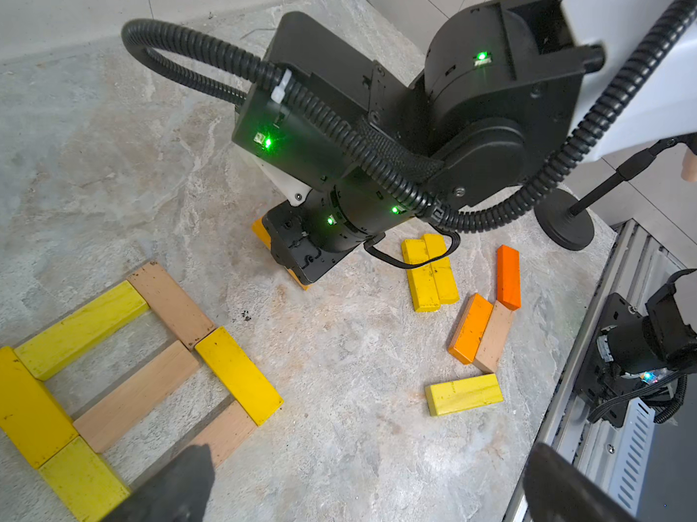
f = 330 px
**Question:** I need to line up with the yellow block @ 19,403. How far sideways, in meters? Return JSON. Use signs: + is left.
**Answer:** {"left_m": 0.258}

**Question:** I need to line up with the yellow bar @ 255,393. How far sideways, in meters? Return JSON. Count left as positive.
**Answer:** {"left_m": 0.100}

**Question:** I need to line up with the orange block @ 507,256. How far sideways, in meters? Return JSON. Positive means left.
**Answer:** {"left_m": -0.203}

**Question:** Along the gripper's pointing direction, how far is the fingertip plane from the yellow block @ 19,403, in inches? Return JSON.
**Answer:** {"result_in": 4.4}

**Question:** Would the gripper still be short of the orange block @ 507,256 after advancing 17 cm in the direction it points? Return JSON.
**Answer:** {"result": true}

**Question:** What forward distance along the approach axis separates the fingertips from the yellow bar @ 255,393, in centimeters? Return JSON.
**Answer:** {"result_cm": 15.3}

